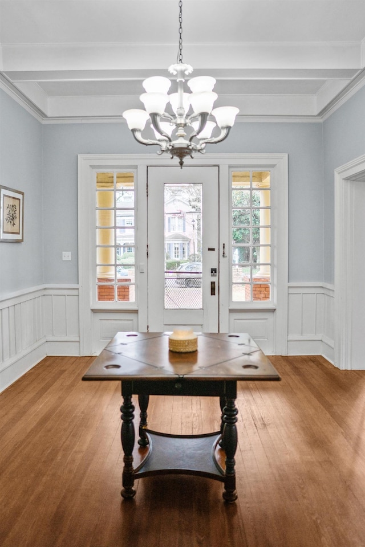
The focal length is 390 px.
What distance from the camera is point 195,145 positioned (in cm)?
233

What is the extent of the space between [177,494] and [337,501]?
82cm

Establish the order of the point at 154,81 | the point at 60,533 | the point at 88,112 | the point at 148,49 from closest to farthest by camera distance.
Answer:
the point at 60,533 < the point at 154,81 < the point at 148,49 < the point at 88,112

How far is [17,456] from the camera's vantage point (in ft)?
7.99

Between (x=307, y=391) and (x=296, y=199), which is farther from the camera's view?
(x=296, y=199)

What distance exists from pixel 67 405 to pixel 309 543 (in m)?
2.16

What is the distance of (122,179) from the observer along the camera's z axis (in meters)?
4.67

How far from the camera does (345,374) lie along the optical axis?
13.1 ft

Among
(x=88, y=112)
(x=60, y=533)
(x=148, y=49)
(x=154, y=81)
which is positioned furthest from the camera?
(x=88, y=112)

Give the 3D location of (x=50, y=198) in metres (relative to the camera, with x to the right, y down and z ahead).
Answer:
(-1.56, -0.90, 4.62)

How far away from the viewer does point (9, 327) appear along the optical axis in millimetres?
3783

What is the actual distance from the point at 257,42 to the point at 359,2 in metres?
0.82

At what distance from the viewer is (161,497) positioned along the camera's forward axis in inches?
79.4

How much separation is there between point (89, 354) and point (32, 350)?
2.21 feet

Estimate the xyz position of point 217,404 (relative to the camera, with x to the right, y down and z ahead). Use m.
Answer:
(0.29, 1.09, 3.24)

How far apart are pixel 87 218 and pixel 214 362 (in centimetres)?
308

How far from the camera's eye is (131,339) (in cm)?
252

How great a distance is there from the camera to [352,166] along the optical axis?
12.3ft

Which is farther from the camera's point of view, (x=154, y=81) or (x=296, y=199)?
(x=296, y=199)

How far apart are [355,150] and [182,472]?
10.6 feet

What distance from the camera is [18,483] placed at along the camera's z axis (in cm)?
215

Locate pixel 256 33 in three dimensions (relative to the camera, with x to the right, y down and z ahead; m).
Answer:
(0.60, -1.96, 3.18)

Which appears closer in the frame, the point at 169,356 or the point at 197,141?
the point at 169,356
